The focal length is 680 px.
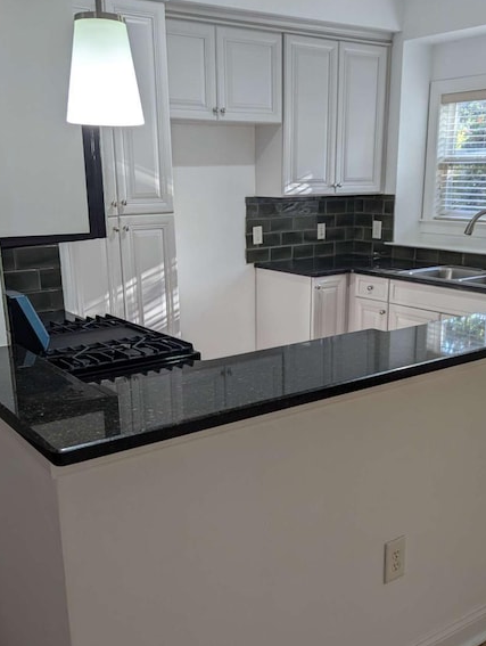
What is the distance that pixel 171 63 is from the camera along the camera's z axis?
366 centimetres

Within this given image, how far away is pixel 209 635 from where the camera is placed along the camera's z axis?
1492 mm

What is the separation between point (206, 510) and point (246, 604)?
286mm

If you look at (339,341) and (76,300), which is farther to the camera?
(76,300)

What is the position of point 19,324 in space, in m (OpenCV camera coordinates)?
(-0.75, 0.01, 2.30)

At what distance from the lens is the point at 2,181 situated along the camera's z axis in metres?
1.77

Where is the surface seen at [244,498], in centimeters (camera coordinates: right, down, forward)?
(0, 39, 148)

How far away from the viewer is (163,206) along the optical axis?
11.7 ft

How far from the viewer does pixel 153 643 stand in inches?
55.3

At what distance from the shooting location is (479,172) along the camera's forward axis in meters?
4.36

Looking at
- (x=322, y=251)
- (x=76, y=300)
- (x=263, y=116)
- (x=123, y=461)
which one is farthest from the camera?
(x=322, y=251)

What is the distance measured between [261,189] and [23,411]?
334cm

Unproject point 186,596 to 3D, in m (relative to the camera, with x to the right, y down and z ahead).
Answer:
(-0.12, 0.59, 1.44)

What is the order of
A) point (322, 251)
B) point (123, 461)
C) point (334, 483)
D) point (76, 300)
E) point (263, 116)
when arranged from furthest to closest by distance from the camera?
point (322, 251), point (263, 116), point (76, 300), point (334, 483), point (123, 461)

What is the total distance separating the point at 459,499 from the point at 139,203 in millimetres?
2219

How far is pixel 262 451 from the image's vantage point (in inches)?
58.7

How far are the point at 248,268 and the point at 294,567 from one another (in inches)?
121

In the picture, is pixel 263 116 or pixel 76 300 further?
pixel 263 116

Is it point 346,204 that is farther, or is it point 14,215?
point 346,204

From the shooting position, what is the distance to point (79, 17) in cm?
150

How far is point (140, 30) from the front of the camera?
3351mm

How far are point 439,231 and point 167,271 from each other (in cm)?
204

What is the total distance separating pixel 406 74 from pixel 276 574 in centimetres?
374
